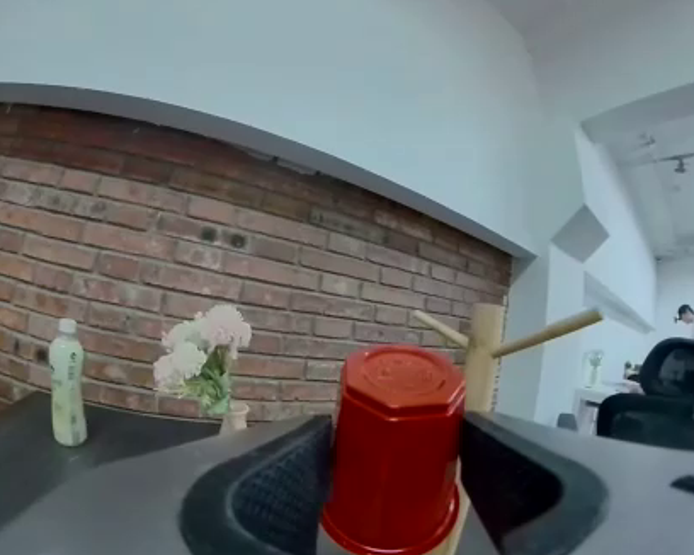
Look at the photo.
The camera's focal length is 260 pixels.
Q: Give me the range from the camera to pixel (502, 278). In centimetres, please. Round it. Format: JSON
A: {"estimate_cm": 98}
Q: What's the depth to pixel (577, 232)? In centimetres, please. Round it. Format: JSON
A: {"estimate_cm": 83}
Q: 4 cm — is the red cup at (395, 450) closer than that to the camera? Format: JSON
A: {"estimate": false}
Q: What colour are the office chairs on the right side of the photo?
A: The office chairs are black.
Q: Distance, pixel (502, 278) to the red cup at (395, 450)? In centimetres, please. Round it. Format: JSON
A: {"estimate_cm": 111}
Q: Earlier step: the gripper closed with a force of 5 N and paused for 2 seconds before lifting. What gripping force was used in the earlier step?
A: 5 N
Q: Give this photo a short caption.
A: Gripper holding a cup by a wooden rack
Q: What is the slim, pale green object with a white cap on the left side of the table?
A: It is a plastic drink bottle.
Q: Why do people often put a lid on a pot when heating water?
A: A lid traps heat and steam, so the water boils faster.
